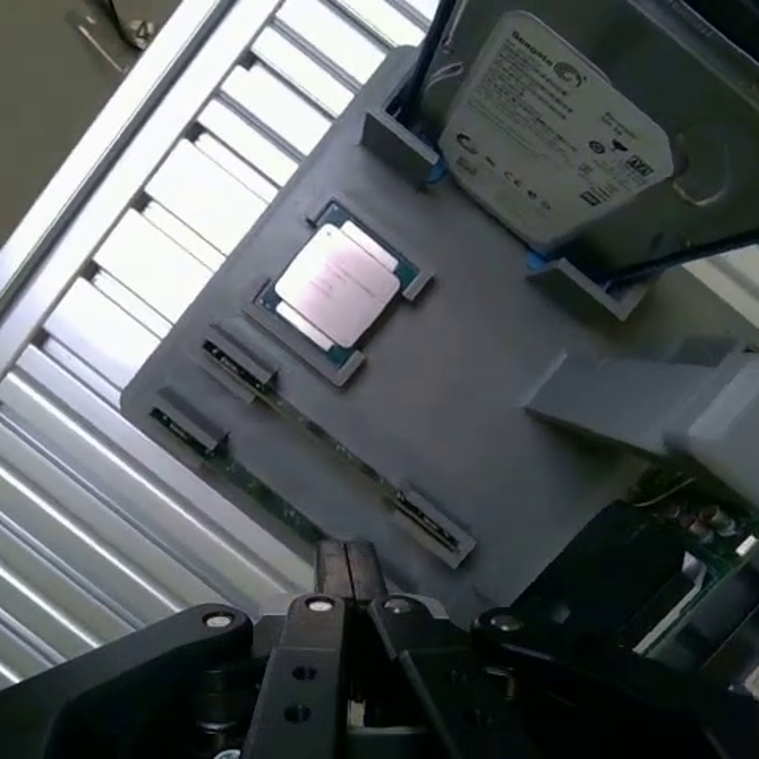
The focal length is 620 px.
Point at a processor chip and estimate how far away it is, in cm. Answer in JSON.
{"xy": [334, 283], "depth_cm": 26.3}
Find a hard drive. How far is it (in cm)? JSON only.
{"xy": [611, 127], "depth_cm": 16.2}
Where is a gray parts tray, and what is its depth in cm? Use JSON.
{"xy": [418, 418], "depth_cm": 27.9}
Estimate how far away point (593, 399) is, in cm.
21.6
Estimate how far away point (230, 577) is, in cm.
29.6
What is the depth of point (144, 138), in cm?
28.4
